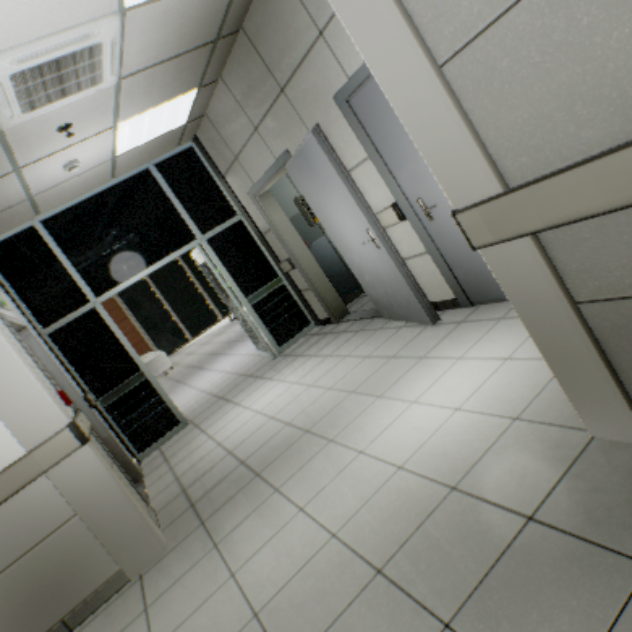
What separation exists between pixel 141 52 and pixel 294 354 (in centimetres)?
422

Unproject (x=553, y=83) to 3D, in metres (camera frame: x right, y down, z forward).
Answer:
(0.69, -0.67, 1.39)

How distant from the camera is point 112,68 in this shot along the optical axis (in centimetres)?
409

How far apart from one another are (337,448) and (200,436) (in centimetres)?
310

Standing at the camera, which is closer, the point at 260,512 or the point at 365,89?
the point at 260,512

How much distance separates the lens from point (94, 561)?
387 cm

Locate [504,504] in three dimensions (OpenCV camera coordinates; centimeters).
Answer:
(80, 78, 217)

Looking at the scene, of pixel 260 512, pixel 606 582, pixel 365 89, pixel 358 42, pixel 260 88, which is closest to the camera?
pixel 606 582

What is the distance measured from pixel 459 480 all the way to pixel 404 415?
0.99 meters

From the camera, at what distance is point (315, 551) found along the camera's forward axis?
2.77 m

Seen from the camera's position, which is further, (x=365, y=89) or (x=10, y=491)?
(x=365, y=89)

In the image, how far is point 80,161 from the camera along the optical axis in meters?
5.78

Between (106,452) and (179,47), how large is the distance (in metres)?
3.57

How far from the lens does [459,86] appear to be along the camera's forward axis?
1.66 meters

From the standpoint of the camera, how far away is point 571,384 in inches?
81.9

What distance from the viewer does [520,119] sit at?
5.06 feet

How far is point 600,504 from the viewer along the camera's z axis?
73.0 inches

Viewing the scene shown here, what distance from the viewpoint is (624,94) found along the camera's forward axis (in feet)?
4.10

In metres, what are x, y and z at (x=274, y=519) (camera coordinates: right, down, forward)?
(-0.23, 1.25, 3.36)

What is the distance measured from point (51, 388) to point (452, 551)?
349cm

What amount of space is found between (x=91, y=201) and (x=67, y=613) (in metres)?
4.96

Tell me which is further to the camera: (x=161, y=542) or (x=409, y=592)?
(x=161, y=542)

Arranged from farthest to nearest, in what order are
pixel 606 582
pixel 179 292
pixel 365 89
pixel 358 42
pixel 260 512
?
pixel 179 292 > pixel 365 89 > pixel 260 512 > pixel 358 42 > pixel 606 582
